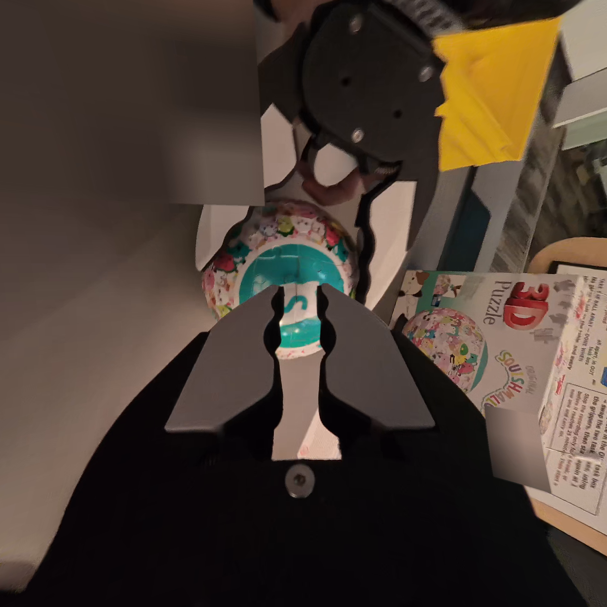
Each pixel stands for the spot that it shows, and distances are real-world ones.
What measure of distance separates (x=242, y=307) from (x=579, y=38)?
3.635 meters

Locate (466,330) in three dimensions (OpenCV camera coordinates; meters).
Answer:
(0.195, 0.032, 0.306)

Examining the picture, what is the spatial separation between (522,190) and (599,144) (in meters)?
1.423

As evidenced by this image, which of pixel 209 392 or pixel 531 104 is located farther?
pixel 531 104

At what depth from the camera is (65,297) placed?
0.645 feet

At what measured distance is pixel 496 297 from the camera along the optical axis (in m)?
0.291

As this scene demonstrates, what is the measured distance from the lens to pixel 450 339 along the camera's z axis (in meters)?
0.317

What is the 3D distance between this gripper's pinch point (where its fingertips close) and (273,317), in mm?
45

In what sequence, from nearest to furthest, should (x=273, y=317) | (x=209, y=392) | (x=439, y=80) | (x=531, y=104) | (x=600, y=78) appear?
(x=209, y=392)
(x=273, y=317)
(x=439, y=80)
(x=531, y=104)
(x=600, y=78)

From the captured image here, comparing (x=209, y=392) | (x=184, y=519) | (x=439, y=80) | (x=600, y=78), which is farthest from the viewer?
(x=600, y=78)

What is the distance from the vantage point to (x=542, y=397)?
237 millimetres

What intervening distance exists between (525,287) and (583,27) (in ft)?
10.933

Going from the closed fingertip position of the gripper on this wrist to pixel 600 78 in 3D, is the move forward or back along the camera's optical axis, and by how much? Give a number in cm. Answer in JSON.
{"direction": "forward", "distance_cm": 202.3}

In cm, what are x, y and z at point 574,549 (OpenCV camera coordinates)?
(63.3, 57.4, 59.4)

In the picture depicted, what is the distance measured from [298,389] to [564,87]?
149.72 inches

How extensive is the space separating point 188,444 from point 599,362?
43.5cm

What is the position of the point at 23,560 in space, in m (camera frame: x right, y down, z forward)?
(-0.224, 0.206, 0.204)

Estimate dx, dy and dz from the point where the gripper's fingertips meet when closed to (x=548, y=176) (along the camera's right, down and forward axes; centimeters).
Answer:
(234.8, -120.7, 229.6)

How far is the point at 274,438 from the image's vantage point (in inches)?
12.44

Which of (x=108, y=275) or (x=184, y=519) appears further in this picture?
(x=108, y=275)

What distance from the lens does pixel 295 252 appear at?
155mm

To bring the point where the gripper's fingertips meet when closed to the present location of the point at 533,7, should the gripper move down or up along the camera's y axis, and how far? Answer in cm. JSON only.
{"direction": "up", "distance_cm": 6.6}

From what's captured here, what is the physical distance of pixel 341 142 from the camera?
13.5 centimetres

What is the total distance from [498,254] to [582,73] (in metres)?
1.837

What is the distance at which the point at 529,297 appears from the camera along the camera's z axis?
0.266 m

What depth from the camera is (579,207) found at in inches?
119.32
